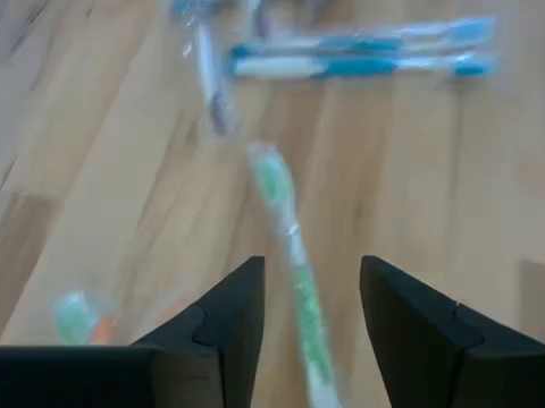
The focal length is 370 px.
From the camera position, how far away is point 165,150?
0.23 m

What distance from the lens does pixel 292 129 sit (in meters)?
0.24

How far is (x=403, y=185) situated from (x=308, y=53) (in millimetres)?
113

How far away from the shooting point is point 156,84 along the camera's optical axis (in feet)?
0.80

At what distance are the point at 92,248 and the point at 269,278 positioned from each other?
0.10 meters

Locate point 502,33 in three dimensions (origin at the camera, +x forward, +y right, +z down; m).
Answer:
(0.272, 0.175, -0.130)

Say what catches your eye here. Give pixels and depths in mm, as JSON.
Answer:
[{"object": "green-and-white toothbrush", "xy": [292, 255], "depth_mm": 206}]

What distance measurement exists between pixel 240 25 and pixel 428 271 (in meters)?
0.21

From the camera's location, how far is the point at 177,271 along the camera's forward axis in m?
0.20

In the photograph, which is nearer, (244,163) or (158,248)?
(158,248)

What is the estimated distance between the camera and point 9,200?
0.21 metres

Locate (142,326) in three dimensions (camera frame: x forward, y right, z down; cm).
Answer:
(19.1, -6.7, 6.4)

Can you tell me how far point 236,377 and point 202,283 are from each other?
137 millimetres

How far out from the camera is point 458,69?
0.25 metres

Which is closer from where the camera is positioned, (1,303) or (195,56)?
(1,303)

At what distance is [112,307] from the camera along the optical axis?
0.19 meters

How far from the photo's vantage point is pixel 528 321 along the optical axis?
197 mm

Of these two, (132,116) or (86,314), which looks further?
(132,116)
